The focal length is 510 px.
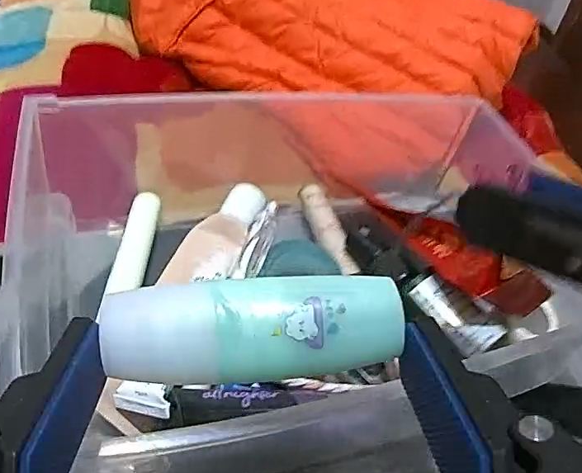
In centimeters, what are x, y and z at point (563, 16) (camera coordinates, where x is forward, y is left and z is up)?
(206.9, -136.7, 104.7)

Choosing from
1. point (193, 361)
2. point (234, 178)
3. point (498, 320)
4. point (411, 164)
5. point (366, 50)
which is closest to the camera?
point (193, 361)

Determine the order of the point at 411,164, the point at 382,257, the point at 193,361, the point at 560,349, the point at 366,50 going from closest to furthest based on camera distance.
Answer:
the point at 193,361
the point at 560,349
the point at 382,257
the point at 411,164
the point at 366,50

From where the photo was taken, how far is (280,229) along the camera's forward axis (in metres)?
0.282

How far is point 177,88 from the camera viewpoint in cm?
47.4

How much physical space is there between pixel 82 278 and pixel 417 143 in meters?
0.203

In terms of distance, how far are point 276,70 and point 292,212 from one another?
0.218 metres

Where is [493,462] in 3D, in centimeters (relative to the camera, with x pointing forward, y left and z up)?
(7.2, -3.3, -3.7)

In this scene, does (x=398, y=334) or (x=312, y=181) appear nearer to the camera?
(x=398, y=334)

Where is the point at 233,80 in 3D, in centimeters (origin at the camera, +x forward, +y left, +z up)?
(46.7, 5.5, 14.9)

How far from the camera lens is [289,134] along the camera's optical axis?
258 mm

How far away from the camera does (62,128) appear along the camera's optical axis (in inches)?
8.34

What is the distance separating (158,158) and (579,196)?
0.189m

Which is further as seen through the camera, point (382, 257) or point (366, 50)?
point (366, 50)

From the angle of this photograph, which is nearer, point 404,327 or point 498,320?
point 404,327

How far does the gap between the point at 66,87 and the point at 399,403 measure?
0.401 metres

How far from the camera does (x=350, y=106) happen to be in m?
0.258

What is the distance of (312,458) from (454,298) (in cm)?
9.0

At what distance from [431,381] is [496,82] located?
0.513 m

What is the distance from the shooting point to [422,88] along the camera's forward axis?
1.605ft

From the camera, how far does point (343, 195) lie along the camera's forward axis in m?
0.304

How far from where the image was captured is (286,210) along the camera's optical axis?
0.293m

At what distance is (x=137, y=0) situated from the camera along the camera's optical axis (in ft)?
1.787
